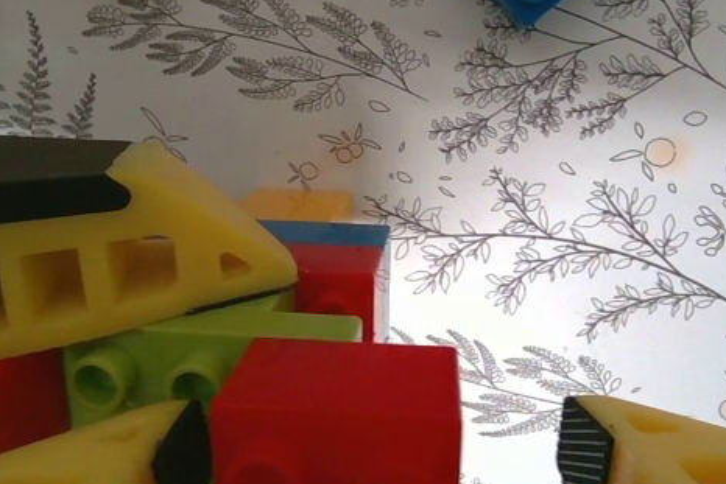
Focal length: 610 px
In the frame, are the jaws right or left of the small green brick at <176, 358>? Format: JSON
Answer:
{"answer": "right"}
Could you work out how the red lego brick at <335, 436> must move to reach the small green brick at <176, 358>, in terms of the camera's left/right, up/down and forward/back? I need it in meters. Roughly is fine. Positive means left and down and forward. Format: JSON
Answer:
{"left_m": 0.03, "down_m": 0.00, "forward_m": 0.02}
